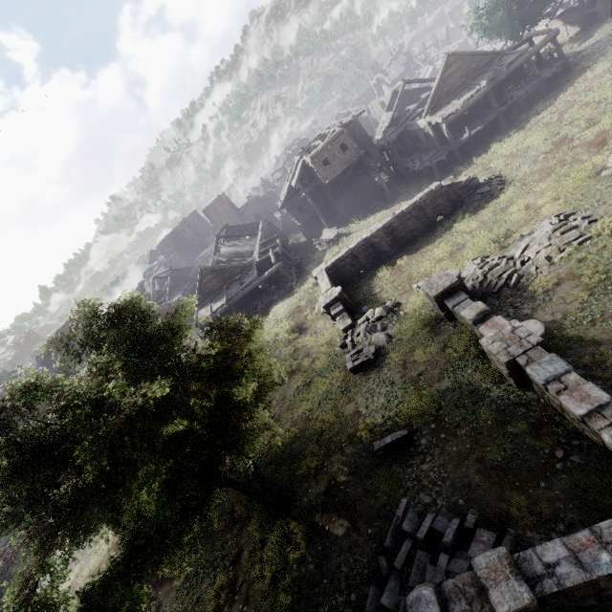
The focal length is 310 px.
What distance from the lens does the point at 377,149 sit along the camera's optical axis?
1367 inches

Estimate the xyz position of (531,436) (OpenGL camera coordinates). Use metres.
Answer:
(6.31, -3.66, -8.58)

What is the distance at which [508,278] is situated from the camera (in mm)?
13508

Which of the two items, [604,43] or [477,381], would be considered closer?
[477,381]

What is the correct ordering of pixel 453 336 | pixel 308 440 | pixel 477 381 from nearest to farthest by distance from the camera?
pixel 477 381
pixel 453 336
pixel 308 440

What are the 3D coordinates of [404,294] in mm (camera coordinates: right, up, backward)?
(5832, 704, -18031)

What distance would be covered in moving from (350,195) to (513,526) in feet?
112

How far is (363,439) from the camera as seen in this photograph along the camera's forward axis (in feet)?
38.2

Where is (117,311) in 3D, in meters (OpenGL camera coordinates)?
(-4.93, -0.14, -7.98)

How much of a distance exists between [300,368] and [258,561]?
966 cm

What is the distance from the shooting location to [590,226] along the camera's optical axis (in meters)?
12.4

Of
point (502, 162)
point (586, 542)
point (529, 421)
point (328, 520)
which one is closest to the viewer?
point (586, 542)

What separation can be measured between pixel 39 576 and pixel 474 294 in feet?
53.1

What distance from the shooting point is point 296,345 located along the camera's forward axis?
68.9ft

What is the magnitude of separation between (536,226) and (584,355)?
8.26 metres

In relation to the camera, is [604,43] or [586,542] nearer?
[586,542]

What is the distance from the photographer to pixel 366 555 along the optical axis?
8.63 meters

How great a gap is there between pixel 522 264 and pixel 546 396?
723 cm

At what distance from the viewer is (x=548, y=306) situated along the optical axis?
11.3m

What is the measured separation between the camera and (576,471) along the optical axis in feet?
23.7

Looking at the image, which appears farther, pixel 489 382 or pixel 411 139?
pixel 411 139

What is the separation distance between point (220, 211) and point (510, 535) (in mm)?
62788

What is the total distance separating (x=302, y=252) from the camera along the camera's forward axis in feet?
128
